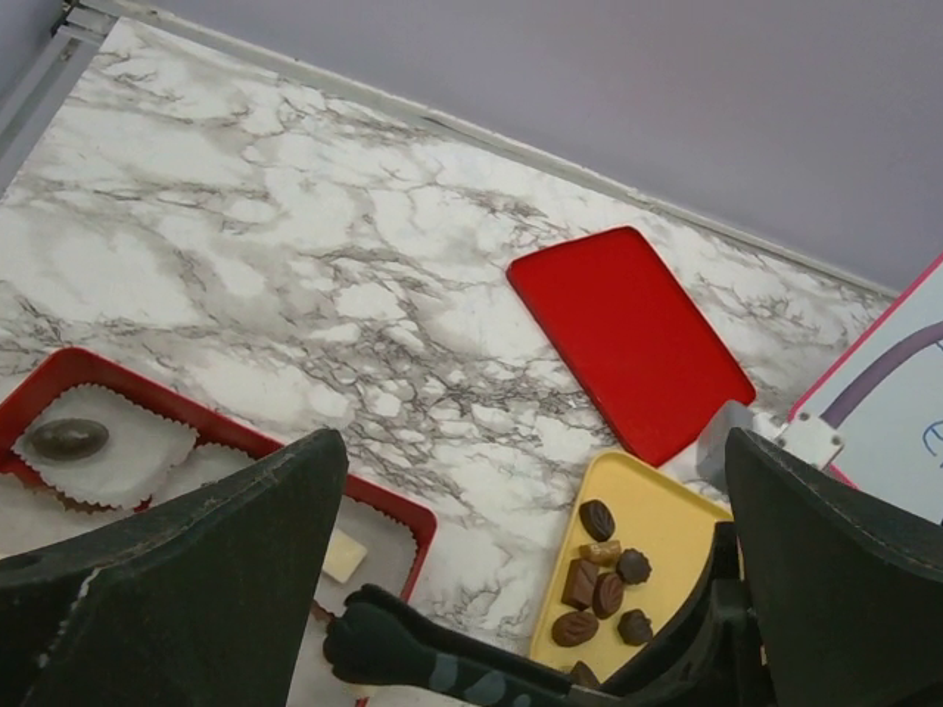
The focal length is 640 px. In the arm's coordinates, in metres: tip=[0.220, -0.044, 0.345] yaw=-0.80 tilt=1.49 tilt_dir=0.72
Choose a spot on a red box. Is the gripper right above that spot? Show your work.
Red box: pixel (74, 367)
Going straight down, the gripper lands at: (349, 625)
Error right in the picture ≈ -0.174 m
Error up in the picture ≈ 0.148 m
Picture right, in the arm's axes = (cos(yaw), sin(yaw)) = (cos(-0.80), sin(-0.80)) = (0.697, -0.717)
Picture up, in the arm's axes = (-sin(yaw), cos(yaw)) = (0.717, 0.697)
Move = error right × picture right + error up × picture up = -0.174 × (0.697, -0.717) + 0.148 × (0.717, 0.697) = (-0.015, 0.228) m
Target = tip + move = (0.220, -0.044) + (-0.015, 0.228) = (0.205, 0.184) m
Length of the move = √((-0.015)² + 0.228²) = 0.228 m
Lined up (within 0.02 m)? 0.228 ≥ 0.02, so no
